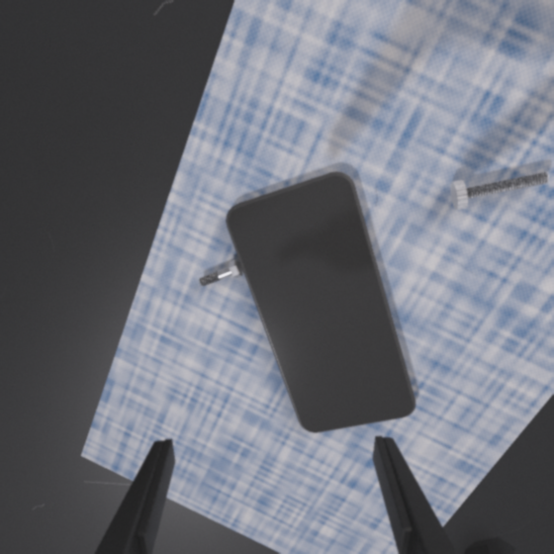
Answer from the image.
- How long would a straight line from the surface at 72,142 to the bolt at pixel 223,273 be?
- 4.6 inches
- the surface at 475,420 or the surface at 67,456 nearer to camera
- the surface at 475,420
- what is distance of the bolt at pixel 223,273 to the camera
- 9.6 inches
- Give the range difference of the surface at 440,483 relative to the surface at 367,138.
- 2.2 inches
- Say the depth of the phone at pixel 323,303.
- 9.4 inches
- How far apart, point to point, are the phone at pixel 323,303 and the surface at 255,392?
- 3.2 inches
